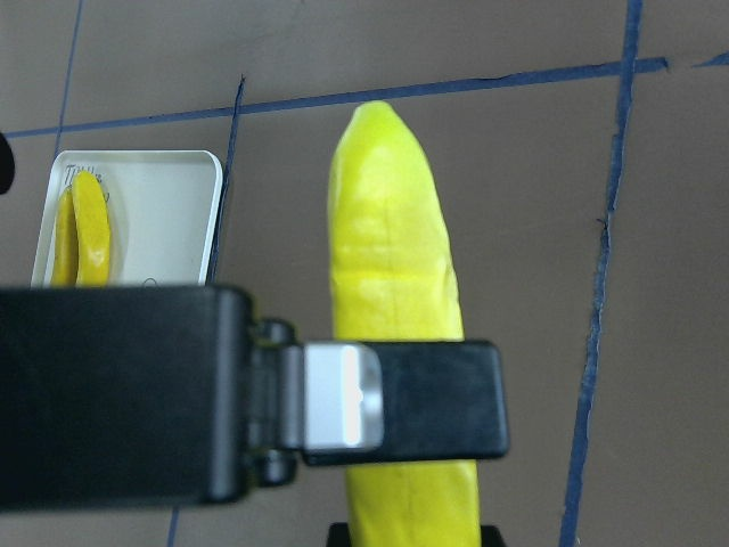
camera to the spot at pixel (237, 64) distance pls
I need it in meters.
Somewhere near 0.600 meters.
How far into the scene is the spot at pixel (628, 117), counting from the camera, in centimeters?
About 36.4 centimeters.
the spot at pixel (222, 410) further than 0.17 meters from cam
no
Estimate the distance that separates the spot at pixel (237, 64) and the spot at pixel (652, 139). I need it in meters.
My estimate is 0.443 meters.
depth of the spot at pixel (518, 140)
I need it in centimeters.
About 40.6 centimeters.
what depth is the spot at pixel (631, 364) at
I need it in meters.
Maybe 0.347 meters.
